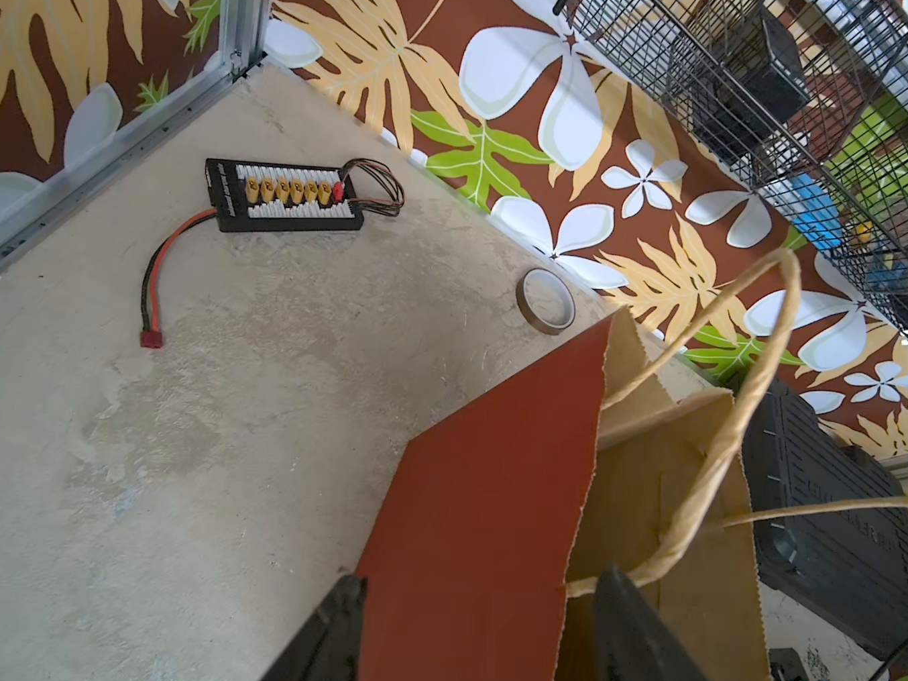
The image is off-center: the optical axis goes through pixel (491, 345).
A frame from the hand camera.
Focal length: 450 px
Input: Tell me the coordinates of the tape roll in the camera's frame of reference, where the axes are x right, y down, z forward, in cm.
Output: (7.1, -7.8, 61.6)
